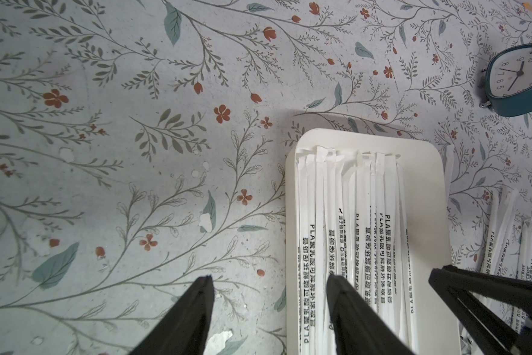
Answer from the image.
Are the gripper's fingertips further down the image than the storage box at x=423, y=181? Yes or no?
Yes
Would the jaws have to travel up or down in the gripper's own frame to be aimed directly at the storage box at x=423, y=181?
down
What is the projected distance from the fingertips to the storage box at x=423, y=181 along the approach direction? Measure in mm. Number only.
149
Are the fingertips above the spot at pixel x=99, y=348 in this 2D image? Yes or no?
Yes
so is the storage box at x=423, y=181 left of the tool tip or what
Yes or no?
No
